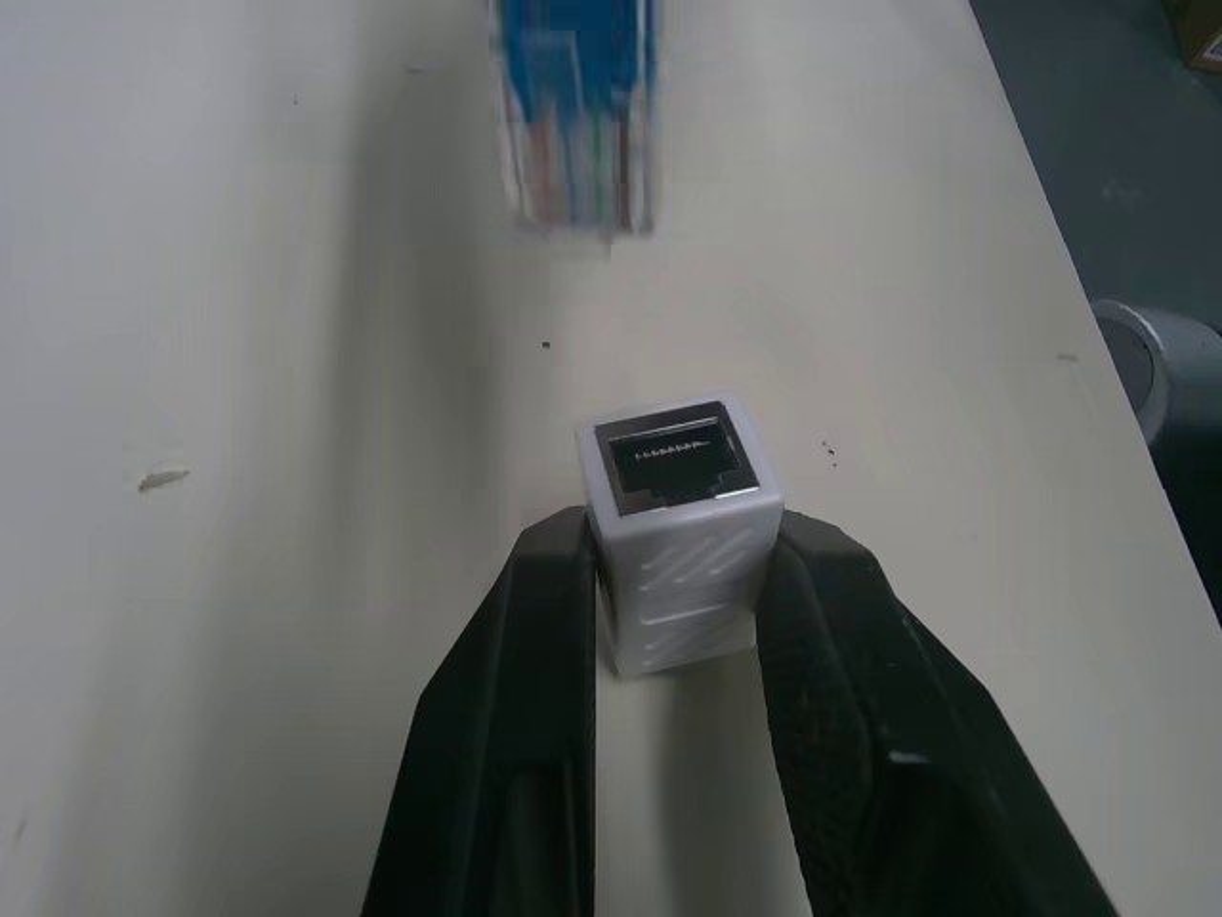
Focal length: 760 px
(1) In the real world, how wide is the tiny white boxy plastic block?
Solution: 2.0 centimeters
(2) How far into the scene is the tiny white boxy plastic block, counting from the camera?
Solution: 8.7 centimeters
